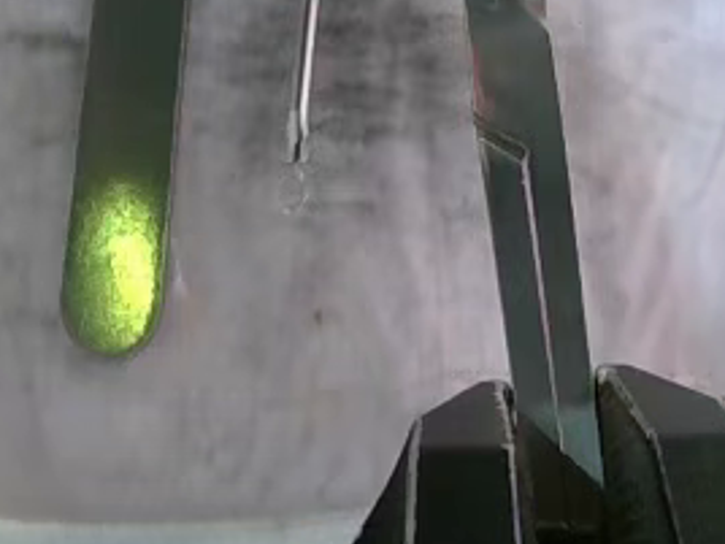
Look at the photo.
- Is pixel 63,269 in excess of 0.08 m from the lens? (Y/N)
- Y.
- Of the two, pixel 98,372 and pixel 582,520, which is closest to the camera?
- Pixel 582,520.
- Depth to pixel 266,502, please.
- About 0.125 m.
